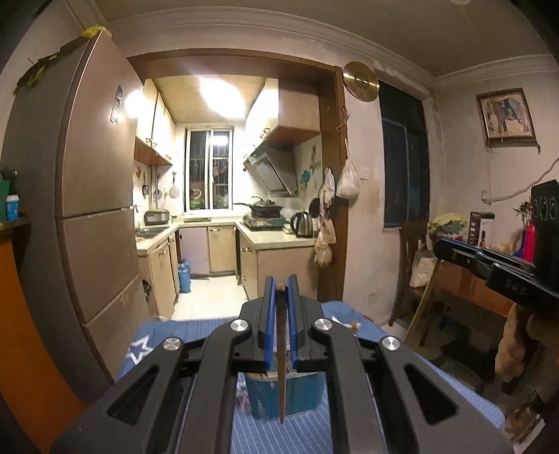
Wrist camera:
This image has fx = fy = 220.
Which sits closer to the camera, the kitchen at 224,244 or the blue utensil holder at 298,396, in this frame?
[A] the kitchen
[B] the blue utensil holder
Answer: B
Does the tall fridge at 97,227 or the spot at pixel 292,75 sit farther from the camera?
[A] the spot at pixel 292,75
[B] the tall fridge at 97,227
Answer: A
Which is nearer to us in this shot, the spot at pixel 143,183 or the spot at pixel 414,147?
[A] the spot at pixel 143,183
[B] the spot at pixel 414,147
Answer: B
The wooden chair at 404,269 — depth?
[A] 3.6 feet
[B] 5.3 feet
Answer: B
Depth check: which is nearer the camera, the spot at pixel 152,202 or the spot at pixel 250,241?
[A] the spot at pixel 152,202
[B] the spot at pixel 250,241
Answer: B
